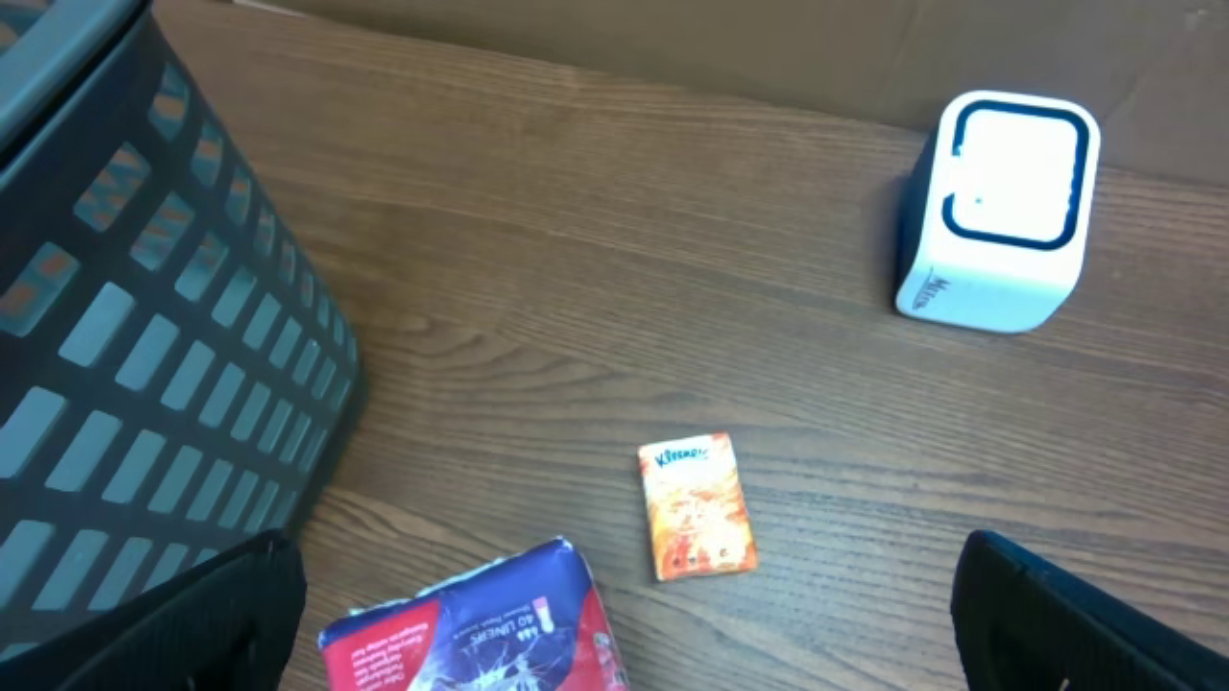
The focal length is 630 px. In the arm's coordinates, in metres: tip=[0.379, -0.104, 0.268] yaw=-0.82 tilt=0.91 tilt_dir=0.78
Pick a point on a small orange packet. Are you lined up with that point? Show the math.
Small orange packet: pixel (688, 469)
Where the gripper would land if lowered vertically: (626, 625)
Error right in the image ≈ 0.034 m
Error up in the image ≈ 0.079 m
Image right, in the arm's axes = (cos(yaw), sin(yaw)) = (cos(-0.82), sin(-0.82)) = (0.682, -0.731)
Image up, in the arm's axes = (-sin(yaw), cos(yaw)) = (0.731, 0.682)
Move = error right × image right + error up × image up = 0.034 × (0.682, -0.731) + 0.079 × (0.731, 0.682) = (0.081, 0.029) m
Target = tip + move = (0.379, -0.104) + (0.081, 0.029) = (0.460, -0.075) m
Distance to move = √(0.081² + 0.029²) = 0.086 m
Lined up (within 0.02 m)? 0.086 ≥ 0.02, so no
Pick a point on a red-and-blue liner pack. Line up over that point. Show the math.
Red-and-blue liner pack: pixel (506, 630)
Where the gripper would land if lowered vertically: (626, 625)
Error right in the image ≈ -0.056 m
Error up in the image ≈ -0.005 m
Image right, in the arm's axes = (cos(yaw), sin(yaw)) = (cos(-0.82), sin(-0.82)) = (0.682, -0.731)
Image up, in the arm's axes = (-sin(yaw), cos(yaw)) = (0.731, 0.682)
Move = error right × image right + error up × image up = -0.056 × (0.682, -0.731) + (-0.005) × (0.731, 0.682) = (-0.042, 0.038) m
Target = tip + move = (0.379, -0.104) + (-0.042, 0.038) = (0.337, -0.066) m
Distance to move = √((-0.042)² + 0.038²) = 0.057 m
Already lined up (within 0.02 m)? 0.057 ≥ 0.02, so no
